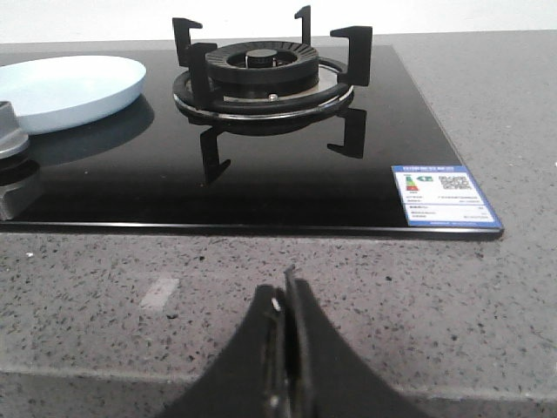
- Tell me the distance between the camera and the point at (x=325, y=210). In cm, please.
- 23.9 cm
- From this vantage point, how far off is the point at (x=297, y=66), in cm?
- 38.2 cm
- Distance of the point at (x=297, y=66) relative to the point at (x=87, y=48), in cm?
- 42.9 cm
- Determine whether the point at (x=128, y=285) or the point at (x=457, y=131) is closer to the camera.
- the point at (x=128, y=285)
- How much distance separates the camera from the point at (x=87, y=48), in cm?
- 66.0 cm
